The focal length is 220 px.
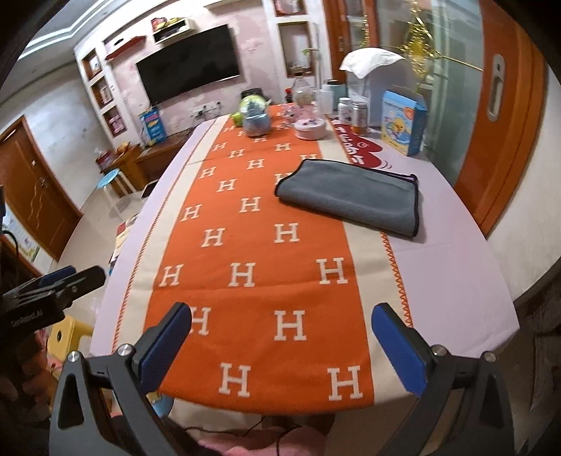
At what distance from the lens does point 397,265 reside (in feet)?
1.06

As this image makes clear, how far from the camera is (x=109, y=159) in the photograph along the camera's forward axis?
1.83m

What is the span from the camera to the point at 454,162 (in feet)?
1.64

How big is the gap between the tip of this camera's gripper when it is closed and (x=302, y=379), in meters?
0.19

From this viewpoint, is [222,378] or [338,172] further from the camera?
[338,172]

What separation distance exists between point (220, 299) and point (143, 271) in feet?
0.71

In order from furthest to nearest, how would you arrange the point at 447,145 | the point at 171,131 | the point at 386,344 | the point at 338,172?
the point at 171,131
the point at 447,145
the point at 338,172
the point at 386,344

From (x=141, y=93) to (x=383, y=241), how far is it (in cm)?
285.1

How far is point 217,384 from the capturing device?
248mm

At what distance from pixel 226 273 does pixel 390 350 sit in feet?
1.05

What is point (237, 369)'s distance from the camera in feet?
0.86

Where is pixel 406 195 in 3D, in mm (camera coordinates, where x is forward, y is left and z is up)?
(402, -271, 99)

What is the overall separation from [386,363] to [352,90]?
88.4 cm

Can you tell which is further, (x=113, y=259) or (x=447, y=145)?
(x=113, y=259)

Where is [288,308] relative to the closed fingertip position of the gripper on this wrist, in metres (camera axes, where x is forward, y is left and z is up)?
(0.182, -0.009, -0.065)

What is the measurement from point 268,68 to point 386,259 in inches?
89.32

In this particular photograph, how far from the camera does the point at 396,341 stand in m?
0.08

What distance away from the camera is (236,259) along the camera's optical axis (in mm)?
383

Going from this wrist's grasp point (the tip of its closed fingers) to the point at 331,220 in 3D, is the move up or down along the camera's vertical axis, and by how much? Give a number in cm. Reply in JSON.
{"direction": "up", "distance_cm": 7.7}

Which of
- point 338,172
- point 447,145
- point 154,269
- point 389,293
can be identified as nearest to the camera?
point 389,293

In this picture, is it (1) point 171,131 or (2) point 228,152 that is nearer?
(2) point 228,152

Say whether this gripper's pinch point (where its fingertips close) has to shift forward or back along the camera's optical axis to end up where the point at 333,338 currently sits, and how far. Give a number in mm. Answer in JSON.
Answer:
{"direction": "forward", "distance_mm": 143}

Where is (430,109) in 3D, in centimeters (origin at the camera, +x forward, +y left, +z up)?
(57.9, -59.3, 52.4)

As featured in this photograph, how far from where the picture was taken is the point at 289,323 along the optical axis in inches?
11.68

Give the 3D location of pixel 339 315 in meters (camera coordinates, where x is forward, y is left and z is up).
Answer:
(0.292, -0.084, -0.108)

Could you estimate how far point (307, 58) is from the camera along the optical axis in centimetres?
155.2

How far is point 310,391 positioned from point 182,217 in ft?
1.51
